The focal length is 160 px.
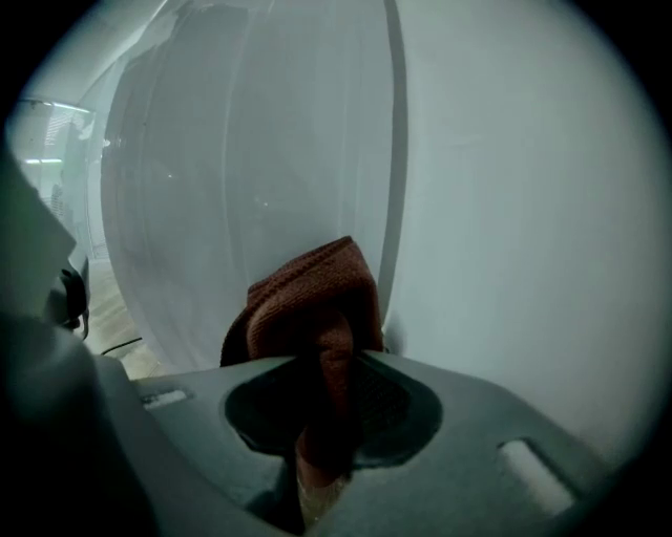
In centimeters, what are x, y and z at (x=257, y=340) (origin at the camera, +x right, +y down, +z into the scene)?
(-4.5, 4.0, 7.9)

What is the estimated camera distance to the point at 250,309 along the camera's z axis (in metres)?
0.083

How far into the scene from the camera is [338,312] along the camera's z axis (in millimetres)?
91

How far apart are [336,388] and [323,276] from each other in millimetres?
77

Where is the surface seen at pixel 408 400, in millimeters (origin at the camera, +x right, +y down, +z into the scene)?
(27, 49, 46)

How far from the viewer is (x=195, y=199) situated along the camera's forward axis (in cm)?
10.4

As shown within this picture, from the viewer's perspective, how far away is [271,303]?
0.267 ft

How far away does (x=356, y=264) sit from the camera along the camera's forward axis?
0.310 feet

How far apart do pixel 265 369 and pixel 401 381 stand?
0.063 metres

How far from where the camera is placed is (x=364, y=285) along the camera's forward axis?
0.092 meters

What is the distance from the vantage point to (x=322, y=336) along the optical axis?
0.276 ft

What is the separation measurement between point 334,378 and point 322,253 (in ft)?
0.263

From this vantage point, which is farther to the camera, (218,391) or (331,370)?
(331,370)

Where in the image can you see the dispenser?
(210, 189)

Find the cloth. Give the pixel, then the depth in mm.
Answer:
(311,304), 84 mm

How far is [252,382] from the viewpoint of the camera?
2.12 inches
